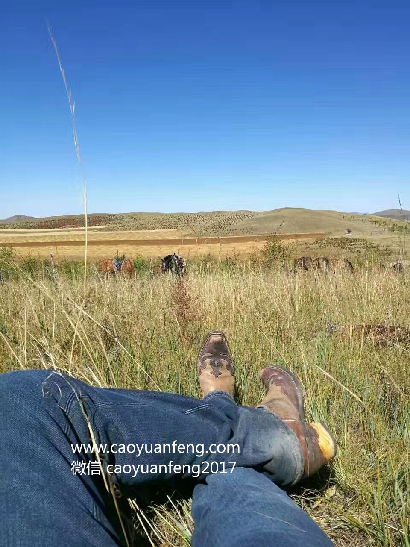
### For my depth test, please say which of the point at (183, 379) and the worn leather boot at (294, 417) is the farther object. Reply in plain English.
The more distant is the point at (183, 379).

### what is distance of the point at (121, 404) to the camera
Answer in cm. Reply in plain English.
94.6 centimetres or so.

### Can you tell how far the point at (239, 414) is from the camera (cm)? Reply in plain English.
Roughly 104.7 centimetres from the viewpoint.

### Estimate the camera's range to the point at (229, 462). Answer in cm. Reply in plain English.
Close to 96.9 centimetres.

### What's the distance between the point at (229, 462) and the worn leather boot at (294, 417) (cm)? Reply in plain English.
~22.6 centimetres

